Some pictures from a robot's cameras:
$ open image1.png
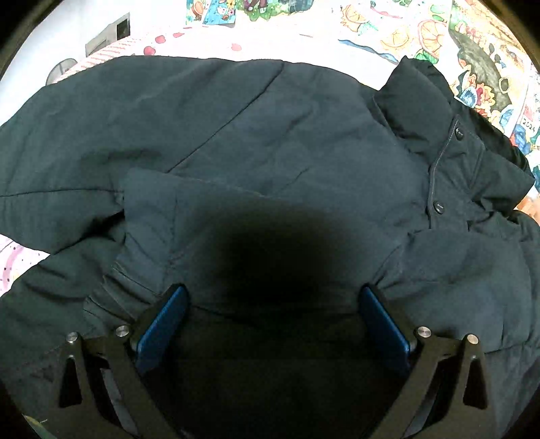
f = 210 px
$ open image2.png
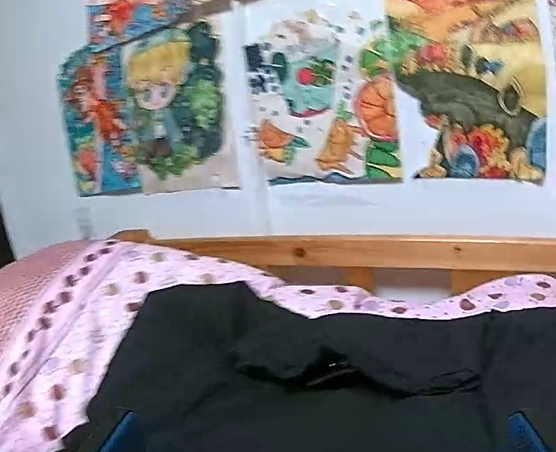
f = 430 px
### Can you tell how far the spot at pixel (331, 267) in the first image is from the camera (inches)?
Depth: 4.4 in.

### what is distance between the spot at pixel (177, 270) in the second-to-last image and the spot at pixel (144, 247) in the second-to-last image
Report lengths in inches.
It's about 1.2 in.

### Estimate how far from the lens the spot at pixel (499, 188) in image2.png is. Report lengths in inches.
Looks like 25.6 in.

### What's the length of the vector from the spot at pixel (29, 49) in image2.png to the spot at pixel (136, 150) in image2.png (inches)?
Estimated: 20.2 in.

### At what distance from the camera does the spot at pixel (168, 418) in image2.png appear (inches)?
Looks like 13.1 in.

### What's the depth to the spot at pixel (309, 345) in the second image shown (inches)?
The spot at pixel (309, 345) in the second image shown sits about 14.6 in away.

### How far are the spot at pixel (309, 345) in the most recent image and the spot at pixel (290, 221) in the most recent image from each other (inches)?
Straight line: 18.4 in.

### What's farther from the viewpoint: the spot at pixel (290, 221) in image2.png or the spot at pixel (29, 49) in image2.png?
It's the spot at pixel (29, 49) in image2.png.

